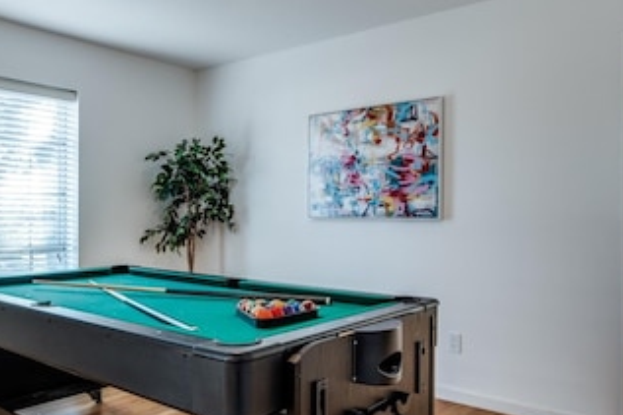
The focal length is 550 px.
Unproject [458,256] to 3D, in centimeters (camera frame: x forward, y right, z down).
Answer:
(347, 90, 31)

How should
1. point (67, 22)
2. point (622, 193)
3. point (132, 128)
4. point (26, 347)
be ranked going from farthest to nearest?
point (132, 128)
point (67, 22)
point (622, 193)
point (26, 347)

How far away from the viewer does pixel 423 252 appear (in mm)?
3604

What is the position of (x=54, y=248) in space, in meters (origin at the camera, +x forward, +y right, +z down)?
(3.85, -1.88, 0.30)

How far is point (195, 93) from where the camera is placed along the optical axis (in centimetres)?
496

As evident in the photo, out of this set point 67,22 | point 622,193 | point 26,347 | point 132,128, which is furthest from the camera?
point 132,128

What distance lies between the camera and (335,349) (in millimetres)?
1601

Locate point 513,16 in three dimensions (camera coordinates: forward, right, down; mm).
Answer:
(3295, 1158, -1102)

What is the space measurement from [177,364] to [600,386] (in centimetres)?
245

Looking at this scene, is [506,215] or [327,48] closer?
[506,215]

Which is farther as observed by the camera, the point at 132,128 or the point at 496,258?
the point at 132,128

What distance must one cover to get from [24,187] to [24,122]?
451 mm

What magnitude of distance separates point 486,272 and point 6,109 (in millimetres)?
3296

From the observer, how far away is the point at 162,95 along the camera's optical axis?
15.2 ft

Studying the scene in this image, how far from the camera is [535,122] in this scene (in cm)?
321

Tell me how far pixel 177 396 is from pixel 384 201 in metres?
2.49

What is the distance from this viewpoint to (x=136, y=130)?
4412 millimetres

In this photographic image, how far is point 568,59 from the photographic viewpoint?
3112 millimetres

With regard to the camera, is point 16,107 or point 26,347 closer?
point 26,347

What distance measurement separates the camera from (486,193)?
3374 millimetres

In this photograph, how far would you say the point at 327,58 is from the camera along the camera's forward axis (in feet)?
13.4

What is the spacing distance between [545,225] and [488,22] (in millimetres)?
1248

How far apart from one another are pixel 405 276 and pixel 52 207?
2549mm
